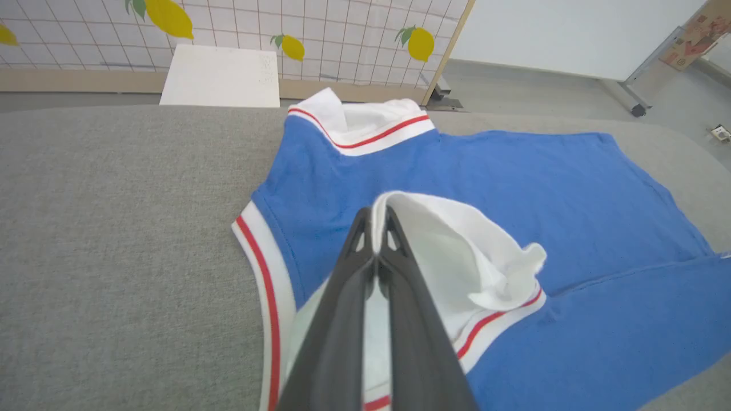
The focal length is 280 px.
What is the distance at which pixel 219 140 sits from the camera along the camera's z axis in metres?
0.220

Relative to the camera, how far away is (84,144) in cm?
19.4

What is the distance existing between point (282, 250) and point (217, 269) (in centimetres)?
3.8

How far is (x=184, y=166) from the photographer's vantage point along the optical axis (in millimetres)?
199

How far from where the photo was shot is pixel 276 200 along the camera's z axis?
0.182 metres

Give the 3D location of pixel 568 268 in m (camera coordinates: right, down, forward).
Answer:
(0.161, 0.057, 0.217)

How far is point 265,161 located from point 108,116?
129 millimetres

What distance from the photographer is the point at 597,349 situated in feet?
0.604

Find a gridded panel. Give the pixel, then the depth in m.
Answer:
[85, 23], 0.505 m

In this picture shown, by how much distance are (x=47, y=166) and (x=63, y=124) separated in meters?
0.045

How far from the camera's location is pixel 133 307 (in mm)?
142

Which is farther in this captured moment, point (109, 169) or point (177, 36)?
point (177, 36)

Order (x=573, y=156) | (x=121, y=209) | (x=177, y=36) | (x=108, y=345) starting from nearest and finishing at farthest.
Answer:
(x=108, y=345) < (x=121, y=209) < (x=573, y=156) < (x=177, y=36)

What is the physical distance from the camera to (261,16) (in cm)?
56.9

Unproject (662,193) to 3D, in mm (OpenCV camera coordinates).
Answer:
(346, -3, 310)

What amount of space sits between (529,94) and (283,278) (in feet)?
3.944

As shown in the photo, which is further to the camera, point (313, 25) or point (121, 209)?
point (313, 25)

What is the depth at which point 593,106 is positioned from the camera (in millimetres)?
1130

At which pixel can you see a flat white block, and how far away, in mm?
(220, 77), 552 mm
